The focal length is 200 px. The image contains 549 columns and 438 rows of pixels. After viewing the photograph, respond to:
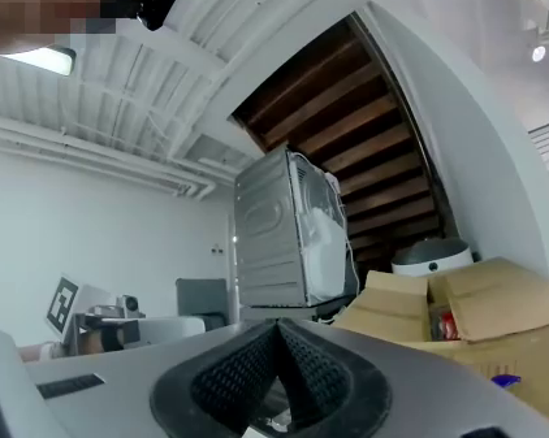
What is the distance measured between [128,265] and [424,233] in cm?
321.1

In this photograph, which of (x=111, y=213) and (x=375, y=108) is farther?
(x=111, y=213)

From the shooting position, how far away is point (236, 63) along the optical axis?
1.128 meters

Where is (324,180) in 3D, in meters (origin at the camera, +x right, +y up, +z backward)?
(0.316, 0.248, -1.210)

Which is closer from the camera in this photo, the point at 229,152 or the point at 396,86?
the point at 396,86

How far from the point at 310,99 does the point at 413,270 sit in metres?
1.504

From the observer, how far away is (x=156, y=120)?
173.3cm

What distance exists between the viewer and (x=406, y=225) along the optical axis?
1.920 meters

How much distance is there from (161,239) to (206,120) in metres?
1.463

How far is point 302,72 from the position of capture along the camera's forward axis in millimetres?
1304

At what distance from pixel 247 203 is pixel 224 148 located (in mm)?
1369

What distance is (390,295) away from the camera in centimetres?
70.4

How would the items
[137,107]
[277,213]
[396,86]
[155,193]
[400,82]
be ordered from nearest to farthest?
[277,213]
[396,86]
[400,82]
[137,107]
[155,193]

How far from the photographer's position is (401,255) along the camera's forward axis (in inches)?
44.74

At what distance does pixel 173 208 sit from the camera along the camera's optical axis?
241.8 centimetres

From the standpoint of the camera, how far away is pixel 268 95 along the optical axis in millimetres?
1541

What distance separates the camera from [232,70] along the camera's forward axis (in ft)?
3.876

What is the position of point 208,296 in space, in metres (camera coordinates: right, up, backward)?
(-0.777, -0.915, -2.180)

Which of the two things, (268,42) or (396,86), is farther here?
(396,86)

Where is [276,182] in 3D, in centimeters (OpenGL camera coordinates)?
(0.9, 19.2, -102.7)

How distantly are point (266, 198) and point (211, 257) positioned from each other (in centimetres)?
181.3

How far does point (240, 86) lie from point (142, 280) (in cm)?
209.5

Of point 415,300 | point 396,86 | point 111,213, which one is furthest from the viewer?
point 111,213
